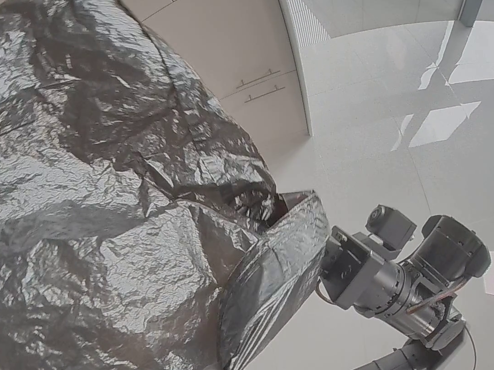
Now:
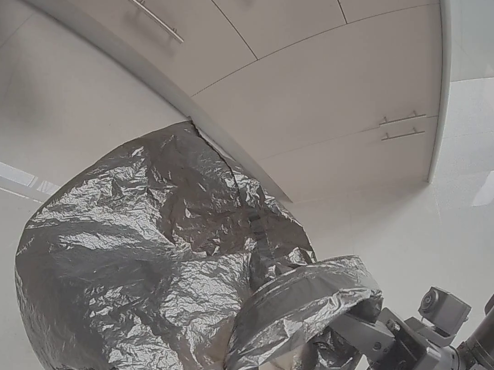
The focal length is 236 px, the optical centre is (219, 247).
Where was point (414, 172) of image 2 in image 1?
[292, 127]
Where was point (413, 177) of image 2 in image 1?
[292, 132]
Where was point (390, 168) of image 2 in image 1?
[267, 128]
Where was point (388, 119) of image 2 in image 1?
[246, 81]
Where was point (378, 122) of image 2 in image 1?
[236, 86]
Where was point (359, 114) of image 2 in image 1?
[214, 82]
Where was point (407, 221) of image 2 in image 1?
[292, 175]
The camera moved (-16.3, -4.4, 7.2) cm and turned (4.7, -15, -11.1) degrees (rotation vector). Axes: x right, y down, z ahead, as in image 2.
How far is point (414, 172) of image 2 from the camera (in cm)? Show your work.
Match in image 1: (292, 127)
Lens distortion: too large to triangulate
Depth by eye ~ 78.1 cm
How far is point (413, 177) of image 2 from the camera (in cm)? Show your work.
Match in image 1: (292, 132)
Lens distortion: too large to triangulate
Depth by eye ~ 81.0 cm
